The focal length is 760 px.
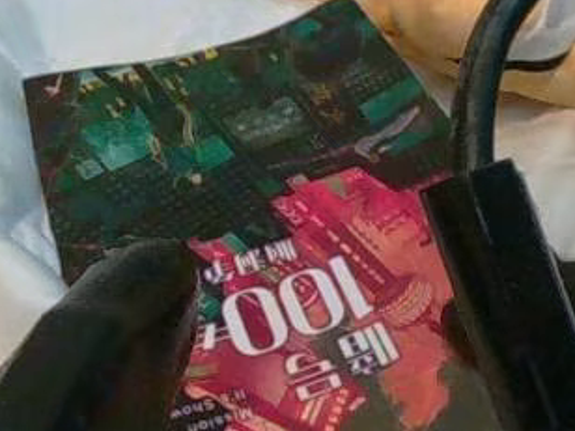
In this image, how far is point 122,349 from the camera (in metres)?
0.07

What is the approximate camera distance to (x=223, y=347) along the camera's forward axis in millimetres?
232

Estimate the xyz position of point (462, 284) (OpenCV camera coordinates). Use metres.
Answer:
(0.023, 0.009, 0.100)

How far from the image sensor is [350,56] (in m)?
0.31

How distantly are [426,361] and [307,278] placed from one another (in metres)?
0.05

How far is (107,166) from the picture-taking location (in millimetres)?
280

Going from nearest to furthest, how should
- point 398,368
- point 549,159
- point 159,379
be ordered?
point 159,379
point 398,368
point 549,159

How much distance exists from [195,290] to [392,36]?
239mm

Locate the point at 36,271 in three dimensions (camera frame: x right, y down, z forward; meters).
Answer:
(-0.082, 0.019, 0.258)

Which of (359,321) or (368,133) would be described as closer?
(359,321)

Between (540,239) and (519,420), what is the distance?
0.077 feet

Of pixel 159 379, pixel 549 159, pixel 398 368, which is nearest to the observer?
pixel 159 379

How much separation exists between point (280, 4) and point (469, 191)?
0.936 feet

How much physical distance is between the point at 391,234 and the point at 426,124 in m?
0.06

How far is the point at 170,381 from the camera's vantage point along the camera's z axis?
96 millimetres

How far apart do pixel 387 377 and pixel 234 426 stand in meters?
0.05

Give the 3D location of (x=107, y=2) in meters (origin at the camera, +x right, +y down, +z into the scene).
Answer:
(-0.086, -0.102, 0.370)

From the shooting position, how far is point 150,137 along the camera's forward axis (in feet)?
0.95

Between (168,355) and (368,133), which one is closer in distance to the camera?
(168,355)

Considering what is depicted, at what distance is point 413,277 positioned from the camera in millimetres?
241

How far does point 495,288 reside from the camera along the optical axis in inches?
3.77

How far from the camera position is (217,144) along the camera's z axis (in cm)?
28.4
